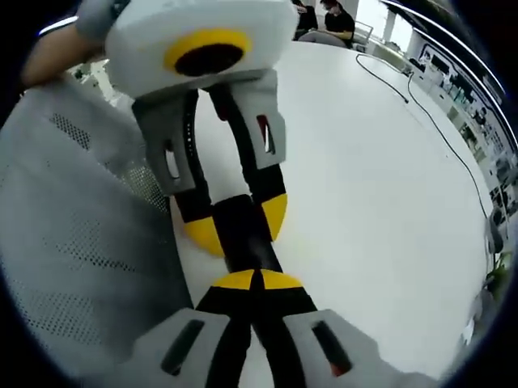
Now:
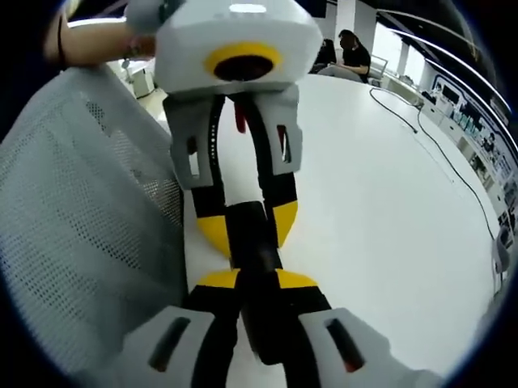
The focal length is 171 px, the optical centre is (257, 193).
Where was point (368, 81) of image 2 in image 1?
[353, 46]
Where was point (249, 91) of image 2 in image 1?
[221, 83]
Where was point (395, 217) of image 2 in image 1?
[389, 198]
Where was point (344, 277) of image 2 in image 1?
[339, 266]
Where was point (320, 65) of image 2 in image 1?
[300, 31]
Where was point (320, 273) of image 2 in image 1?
[315, 264]
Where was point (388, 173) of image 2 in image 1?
[380, 149]
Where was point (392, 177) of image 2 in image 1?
[385, 153]
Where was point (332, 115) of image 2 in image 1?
[318, 85]
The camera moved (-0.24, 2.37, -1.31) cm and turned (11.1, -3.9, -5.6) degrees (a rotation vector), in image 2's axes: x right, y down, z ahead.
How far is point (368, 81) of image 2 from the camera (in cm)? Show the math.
In image 1: (353, 46)
Lens distortion: too large to triangulate
Estimated depth ≈ 136.5 cm
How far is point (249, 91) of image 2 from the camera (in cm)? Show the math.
In image 1: (221, 83)
Lens distortion: too large to triangulate
Estimated depth ≈ 9.4 cm
